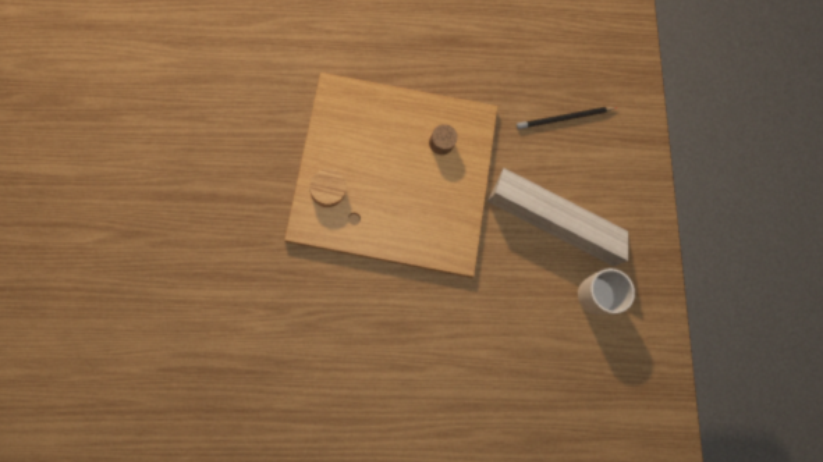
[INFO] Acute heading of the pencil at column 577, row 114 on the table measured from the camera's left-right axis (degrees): 13
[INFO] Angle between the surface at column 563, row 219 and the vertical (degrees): 50
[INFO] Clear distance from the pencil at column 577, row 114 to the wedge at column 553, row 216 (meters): 0.049
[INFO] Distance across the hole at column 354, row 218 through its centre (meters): 0.014
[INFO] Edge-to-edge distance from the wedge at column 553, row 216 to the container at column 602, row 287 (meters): 0.016
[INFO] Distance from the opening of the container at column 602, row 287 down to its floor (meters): 0.044
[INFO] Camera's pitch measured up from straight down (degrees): 13
